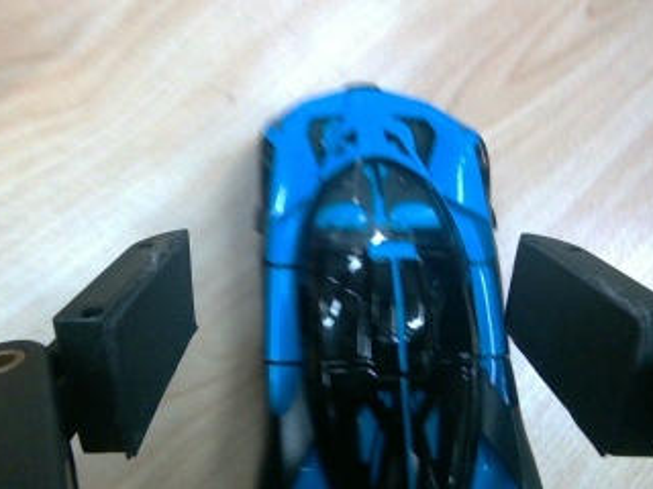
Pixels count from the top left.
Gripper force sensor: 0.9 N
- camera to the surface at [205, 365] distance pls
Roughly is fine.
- approximately 130 mm
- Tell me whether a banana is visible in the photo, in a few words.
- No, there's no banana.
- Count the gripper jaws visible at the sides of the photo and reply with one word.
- Two
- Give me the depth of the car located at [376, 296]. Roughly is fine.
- approximately 107 mm
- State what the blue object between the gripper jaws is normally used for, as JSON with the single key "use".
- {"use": "playing or display"}
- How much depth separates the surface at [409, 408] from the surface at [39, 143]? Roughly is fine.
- approximately 46 mm
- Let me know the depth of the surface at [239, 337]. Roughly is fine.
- approximately 134 mm
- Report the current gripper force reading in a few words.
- It reads 0.9 N.
